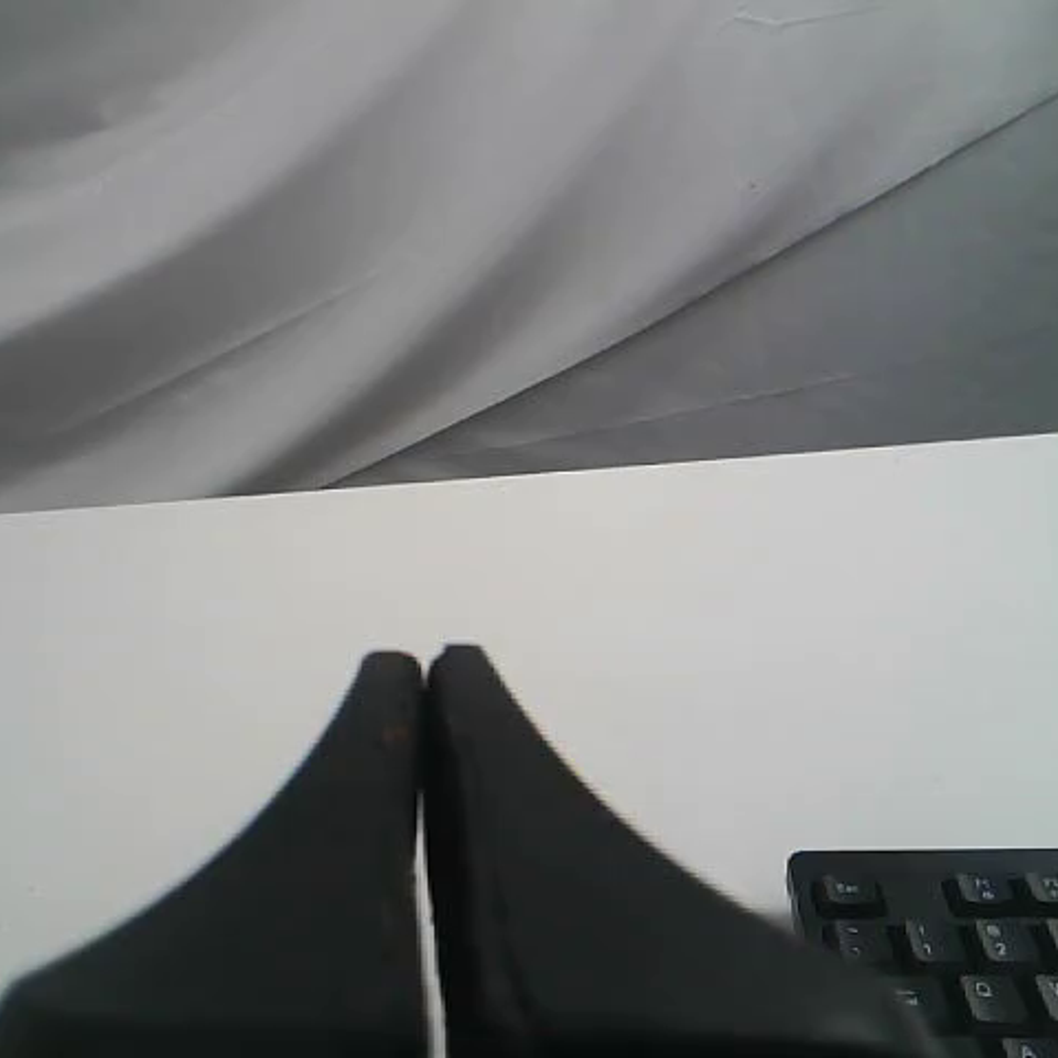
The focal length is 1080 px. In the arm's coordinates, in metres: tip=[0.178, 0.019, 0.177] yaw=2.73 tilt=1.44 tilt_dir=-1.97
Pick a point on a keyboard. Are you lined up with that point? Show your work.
Keyboard: pixel (997, 942)
Spot straight below the gripper: below the picture
Error right in the picture ≈ 0.131 m
Error up in the picture ≈ 0.107 m
Picture right, in the arm's axes = (cos(yaw), sin(yaw)) = (cos(2.73), sin(2.73)) = (-0.916, 0.400)
Picture up, in the arm's axes = (-sin(yaw), cos(yaw)) = (-0.400, -0.916)
Move = error right × picture right + error up × picture up = 0.131 × (-0.916, 0.400) + 0.107 × (-0.400, -0.916) = (-0.163, -0.046) m
Target = tip + move = (0.178, 0.019) + (-0.163, -0.046) = (0.015, -0.027) m
Distance to move = √((-0.163)² + (-0.046)²) = 0.169 m
Lined up (within 0.02 m)? 0.169 ≥ 0.02, so no
